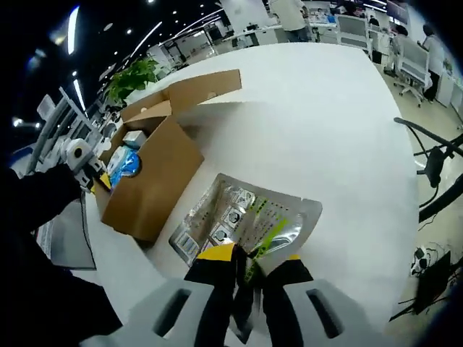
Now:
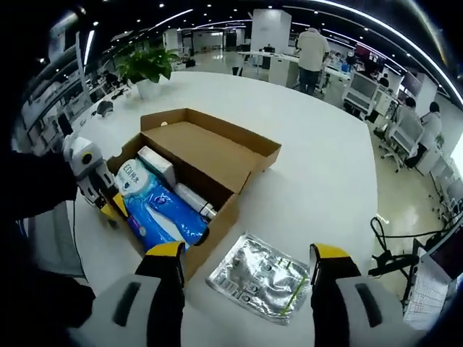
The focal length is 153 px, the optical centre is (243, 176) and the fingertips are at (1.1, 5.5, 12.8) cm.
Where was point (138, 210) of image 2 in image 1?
[116, 179]
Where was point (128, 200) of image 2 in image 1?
[112, 177]
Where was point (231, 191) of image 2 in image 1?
[164, 116]
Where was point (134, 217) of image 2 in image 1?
[112, 186]
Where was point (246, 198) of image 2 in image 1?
[216, 138]
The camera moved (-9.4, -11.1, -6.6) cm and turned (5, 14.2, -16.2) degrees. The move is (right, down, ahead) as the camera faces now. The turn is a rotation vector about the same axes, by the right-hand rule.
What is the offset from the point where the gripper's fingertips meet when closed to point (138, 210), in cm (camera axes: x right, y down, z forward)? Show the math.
In image 1: (116, 179)
Lens distortion: too large to triangulate
Depth ≈ 21.4 cm
Right of the camera ≈ -18.1 cm
Down from the camera ≈ 5.8 cm
From the fingertips = (right, down, depth) − fingertips = (-18.1, 5.8, 21.4) − (1.1, 5.5, 12.8) = (-19.2, 0.3, 8.6) cm
Between the fingers? no
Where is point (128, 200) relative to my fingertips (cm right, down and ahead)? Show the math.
In image 1: (112, 177)
Lens distortion: too large to triangulate
Depth ≈ 22.7 cm
Right of the camera ≈ -21.9 cm
Down from the camera ≈ 4.6 cm
From the fingertips = (right, down, depth) − fingertips = (-21.9, 4.6, 22.7) − (1.1, 5.5, 12.8) = (-23.0, -0.9, 9.9) cm
Between the fingers? no
